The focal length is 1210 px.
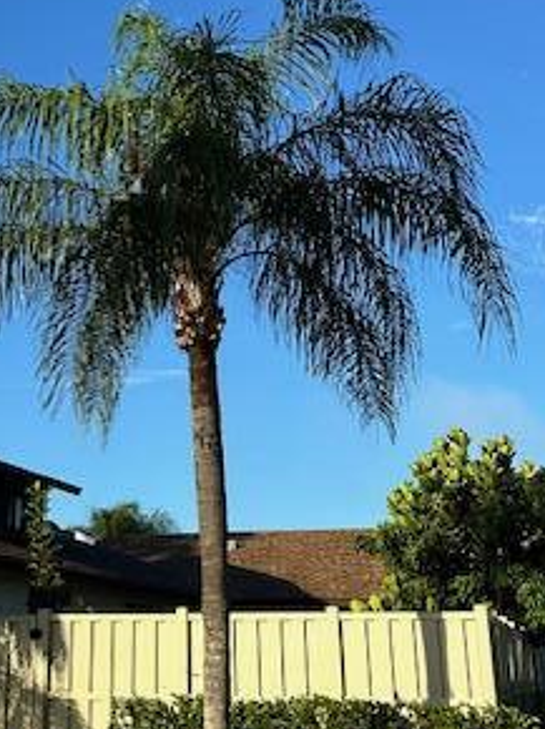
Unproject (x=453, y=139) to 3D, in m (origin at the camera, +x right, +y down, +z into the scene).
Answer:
(1.79, -2.23, 12.04)

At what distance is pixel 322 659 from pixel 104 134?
7.06 m

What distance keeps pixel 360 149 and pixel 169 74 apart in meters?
2.07

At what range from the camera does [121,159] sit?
11349 mm

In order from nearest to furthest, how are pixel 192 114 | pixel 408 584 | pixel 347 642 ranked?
1. pixel 192 114
2. pixel 347 642
3. pixel 408 584

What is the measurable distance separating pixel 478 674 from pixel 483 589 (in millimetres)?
9573

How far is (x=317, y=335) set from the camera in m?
12.7

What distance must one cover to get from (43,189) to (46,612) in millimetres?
6816

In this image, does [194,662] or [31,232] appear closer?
[31,232]

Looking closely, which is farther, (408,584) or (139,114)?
(408,584)

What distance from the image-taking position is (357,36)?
11.8 m

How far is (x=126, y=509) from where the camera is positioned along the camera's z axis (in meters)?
55.2

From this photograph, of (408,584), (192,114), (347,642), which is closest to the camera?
(192,114)

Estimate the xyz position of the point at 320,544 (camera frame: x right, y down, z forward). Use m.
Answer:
(1.30, 5.06, 36.00)

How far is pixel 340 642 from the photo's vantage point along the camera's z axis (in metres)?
14.9

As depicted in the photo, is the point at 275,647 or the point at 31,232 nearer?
the point at 31,232

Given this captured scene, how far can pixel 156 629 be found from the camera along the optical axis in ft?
51.3

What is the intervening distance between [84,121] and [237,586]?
21.8 m

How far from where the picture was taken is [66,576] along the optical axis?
72.6ft

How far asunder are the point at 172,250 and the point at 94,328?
146 centimetres

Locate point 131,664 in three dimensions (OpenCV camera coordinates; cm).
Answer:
(-178, 370, 1560)

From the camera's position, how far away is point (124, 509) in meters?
55.1

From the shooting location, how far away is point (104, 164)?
448 inches
